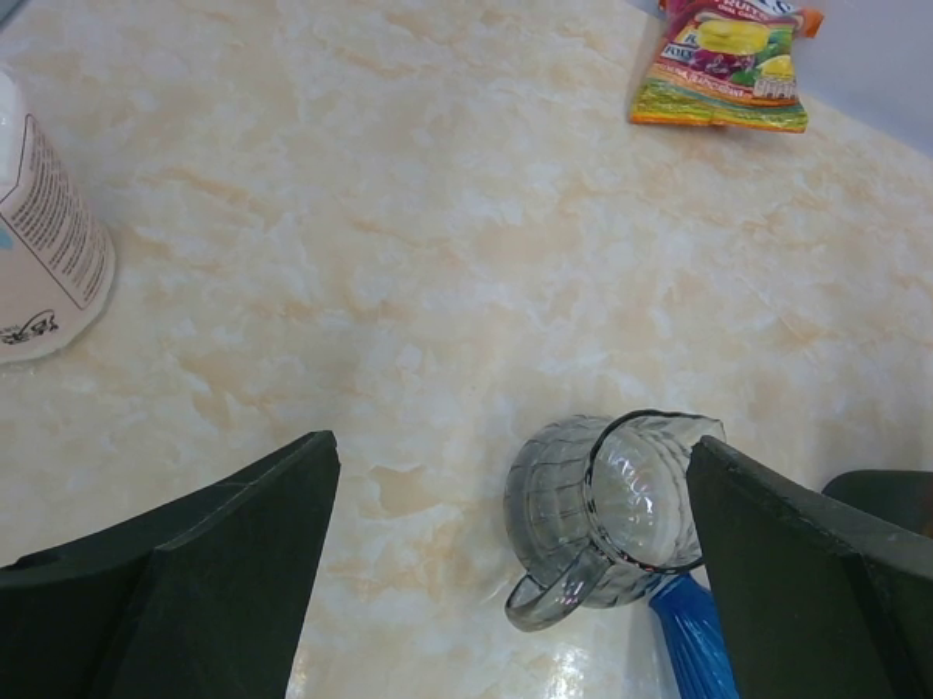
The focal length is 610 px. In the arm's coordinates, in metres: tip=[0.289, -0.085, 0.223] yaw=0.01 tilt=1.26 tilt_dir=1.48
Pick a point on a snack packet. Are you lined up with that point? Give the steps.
Snack packet: at (722, 62)
Going straight down, the gripper lands at: (399, 539)
Gap right in the image ≈ 0.211 m
Gap up in the image ≈ 0.349 m
Image right, in the arm's axes = (cos(yaw), sin(yaw)) = (cos(0.01), sin(0.01)) = (1.000, 0.010)
Image up, in the arm's axes = (-sin(yaw), cos(yaw)) = (-0.010, 1.000)
Move = gap right × image right + gap up × image up = 0.211 × (1.000, 0.010) + 0.349 × (-0.010, 1.000) = (0.208, 0.351) m
Goal = tip + move = (0.289, -0.085) + (0.208, 0.351) = (0.497, 0.266) m
Length of the move = √(0.208² + 0.351²) = 0.408 m
Lined up (within 0.02 m)? 0.408 ≥ 0.02, so no
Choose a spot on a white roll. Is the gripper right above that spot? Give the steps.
White roll: at (39, 233)
Going straight down, the gripper lands at: (399, 539)
Gap right in the image ≈ -0.173 m
Gap up in the image ≈ 0.115 m
Image right, in the arm's axes = (cos(yaw), sin(yaw)) = (cos(0.01), sin(0.01)) = (1.000, 0.010)
Image up, in the arm's axes = (-sin(yaw), cos(yaw)) = (-0.010, 1.000)
Move = gap right × image right + gap up × image up = -0.173 × (1.000, 0.010) + 0.115 × (-0.010, 1.000) = (-0.174, 0.113) m
Goal = tip + move = (0.289, -0.085) + (-0.174, 0.113) = (0.115, 0.028) m
Length of the move = √((-0.174)² + 0.113²) = 0.207 m
Lined up (within 0.02 m)? 0.207 ≥ 0.02, so no
